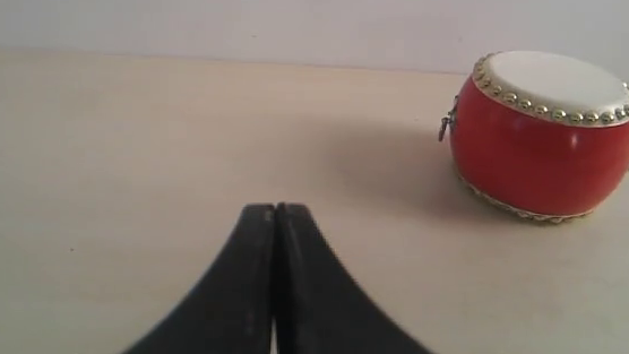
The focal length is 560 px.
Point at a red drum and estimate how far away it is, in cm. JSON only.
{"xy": [544, 134], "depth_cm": 41.1}
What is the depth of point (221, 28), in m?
0.691
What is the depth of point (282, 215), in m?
0.109
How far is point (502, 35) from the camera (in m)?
0.693
